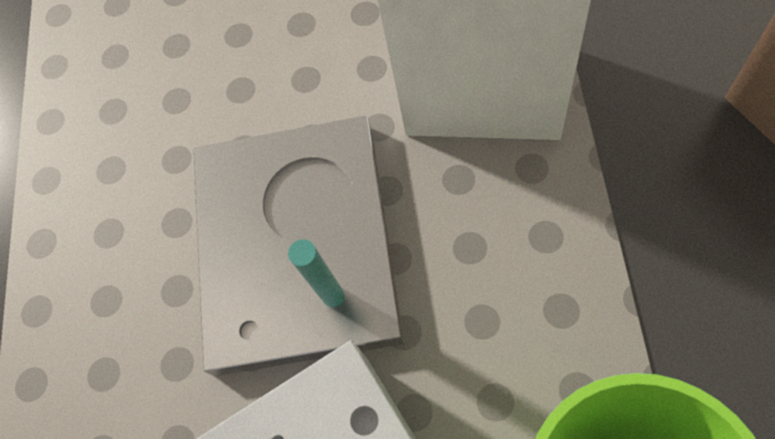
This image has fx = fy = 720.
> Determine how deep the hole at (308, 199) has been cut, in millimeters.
Approx. 3 mm.
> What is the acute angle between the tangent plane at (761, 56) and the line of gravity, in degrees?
Approx. 0 deg.
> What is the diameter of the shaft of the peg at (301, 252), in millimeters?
Approx. 10 mm.
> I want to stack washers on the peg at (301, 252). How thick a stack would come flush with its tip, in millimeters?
Approx. 58 mm.
